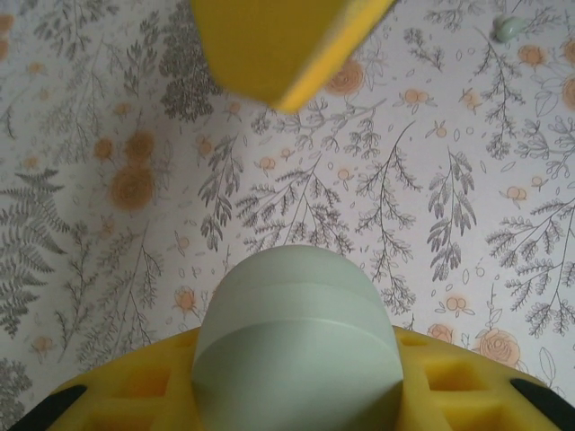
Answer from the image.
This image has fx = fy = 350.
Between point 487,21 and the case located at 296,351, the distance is 37.2 cm.
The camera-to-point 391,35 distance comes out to 32.6 cm.
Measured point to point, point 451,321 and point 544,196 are 12.2 cm apart.
